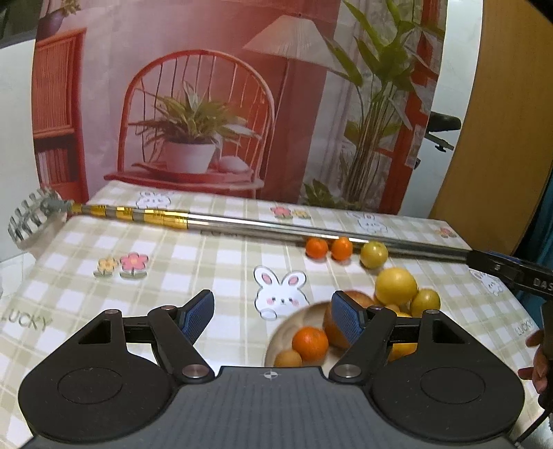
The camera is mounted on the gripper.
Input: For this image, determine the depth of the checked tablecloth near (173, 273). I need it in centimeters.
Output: around 30.7 cm
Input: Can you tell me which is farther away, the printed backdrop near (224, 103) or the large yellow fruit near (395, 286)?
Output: the printed backdrop
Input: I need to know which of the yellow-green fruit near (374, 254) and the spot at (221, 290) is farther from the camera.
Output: the yellow-green fruit near (374, 254)
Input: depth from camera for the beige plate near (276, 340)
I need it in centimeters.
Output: around 23.4 cm
